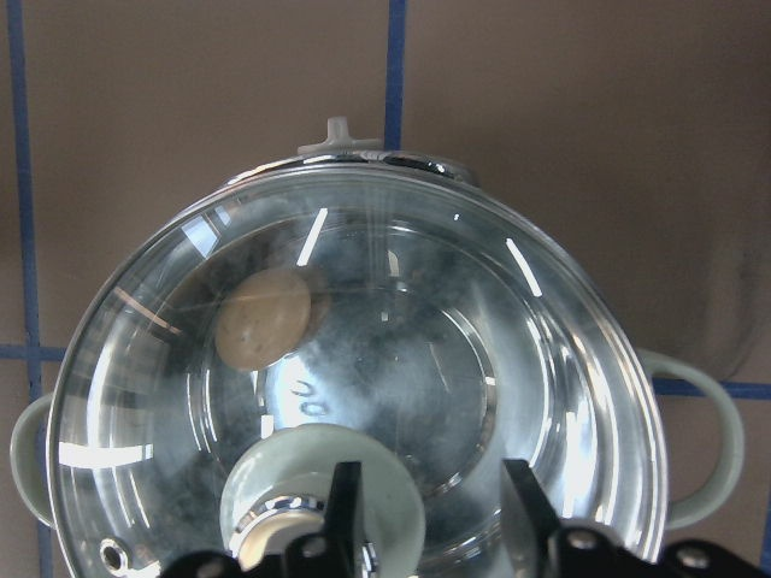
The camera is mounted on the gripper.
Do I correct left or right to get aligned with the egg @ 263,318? Left.
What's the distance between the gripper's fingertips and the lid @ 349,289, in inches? Approximately 5.9 in.
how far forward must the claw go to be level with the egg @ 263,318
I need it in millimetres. Approximately 119 mm.
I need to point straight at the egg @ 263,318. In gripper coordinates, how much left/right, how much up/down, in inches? 2.9 in to the left, then 1.3 in up.
